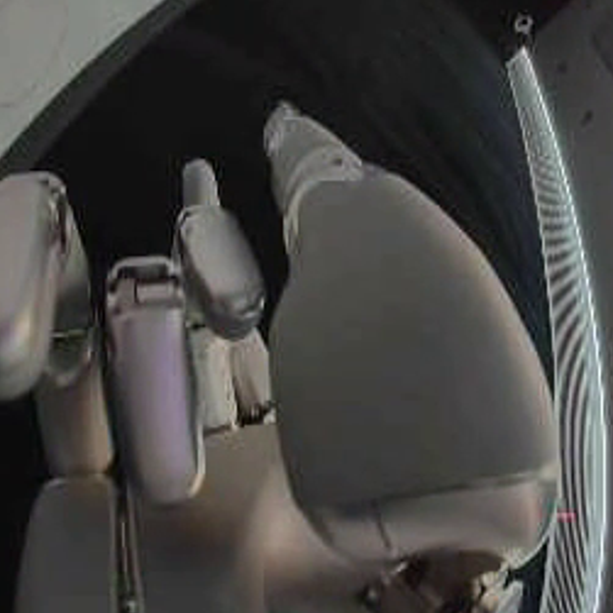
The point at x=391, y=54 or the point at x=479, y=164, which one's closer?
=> The point at x=391, y=54
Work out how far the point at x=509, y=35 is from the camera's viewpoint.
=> 2.14 m
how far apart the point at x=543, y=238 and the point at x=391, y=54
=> 1.22 m
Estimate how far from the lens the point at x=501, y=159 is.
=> 1.53 m
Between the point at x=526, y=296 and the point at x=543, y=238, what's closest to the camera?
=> The point at x=526, y=296
